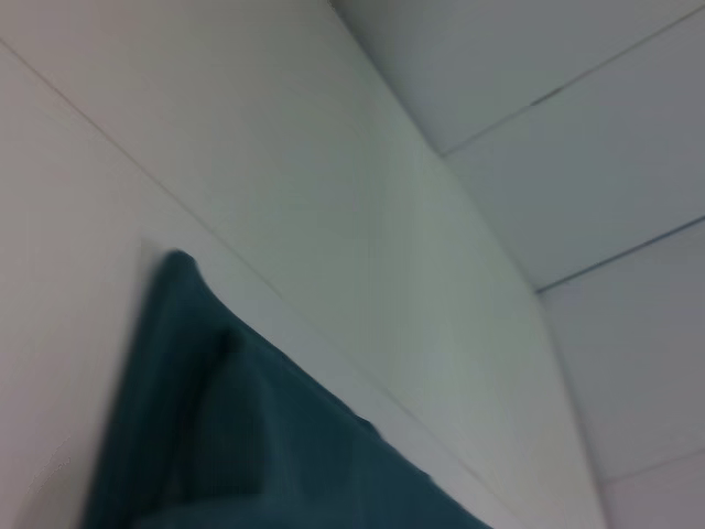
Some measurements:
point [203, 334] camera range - 33.1 centimetres
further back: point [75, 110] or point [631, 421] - point [631, 421]
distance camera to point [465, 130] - 100.6 centimetres
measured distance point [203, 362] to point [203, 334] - 1.6 centimetres
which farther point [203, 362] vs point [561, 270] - point [561, 270]
